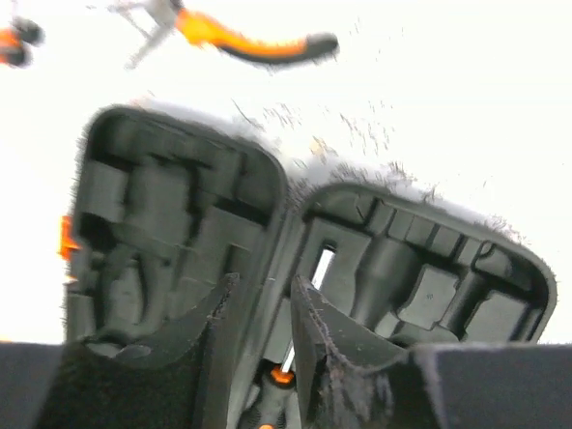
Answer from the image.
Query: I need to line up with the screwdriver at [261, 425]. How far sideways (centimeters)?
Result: left by 0.3
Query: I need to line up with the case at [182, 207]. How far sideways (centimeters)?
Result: left by 5.4
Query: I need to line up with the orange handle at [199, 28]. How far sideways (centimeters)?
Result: left by 3.8
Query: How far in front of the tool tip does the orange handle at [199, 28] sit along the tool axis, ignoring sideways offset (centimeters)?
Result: 14.5
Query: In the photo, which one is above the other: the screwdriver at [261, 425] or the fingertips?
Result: the fingertips
